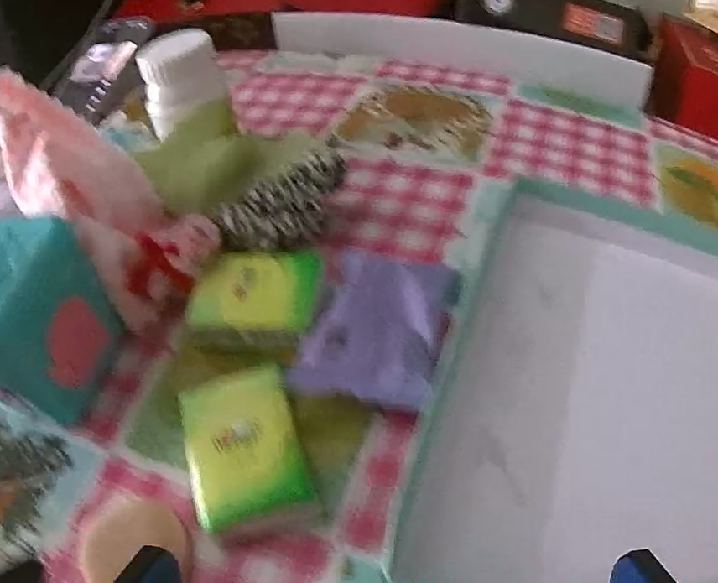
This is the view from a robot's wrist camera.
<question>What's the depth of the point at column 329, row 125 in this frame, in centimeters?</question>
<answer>39.5</answer>
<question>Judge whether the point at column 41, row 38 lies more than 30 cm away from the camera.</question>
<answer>Yes</answer>
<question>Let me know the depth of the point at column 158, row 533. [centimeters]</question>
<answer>18.0</answer>
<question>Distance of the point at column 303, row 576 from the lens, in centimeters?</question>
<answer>17.6</answer>
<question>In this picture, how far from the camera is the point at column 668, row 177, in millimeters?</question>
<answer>337</answer>
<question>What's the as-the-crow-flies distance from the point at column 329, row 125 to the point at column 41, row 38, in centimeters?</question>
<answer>56.5</answer>
